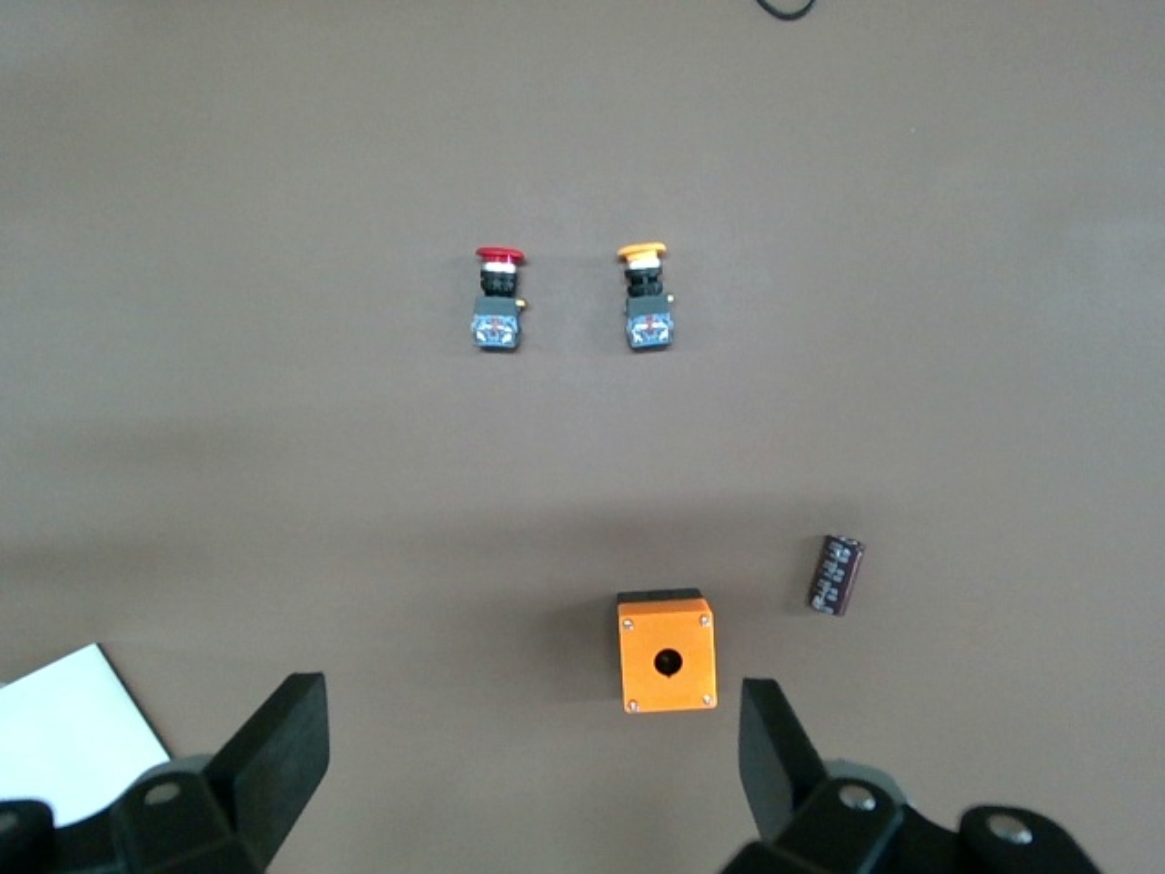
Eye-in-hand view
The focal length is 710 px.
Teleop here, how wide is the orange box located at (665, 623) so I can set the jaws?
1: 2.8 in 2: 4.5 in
1
